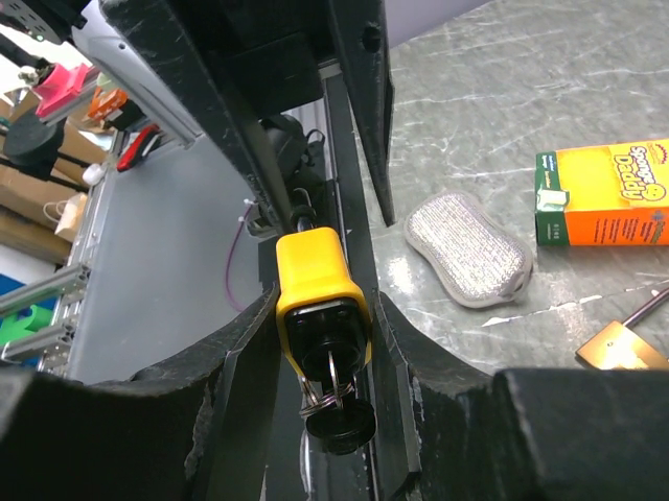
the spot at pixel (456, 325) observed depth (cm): 42.7
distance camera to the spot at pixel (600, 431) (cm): 3.1
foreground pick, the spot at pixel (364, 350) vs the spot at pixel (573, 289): spot at pixel (364, 350)
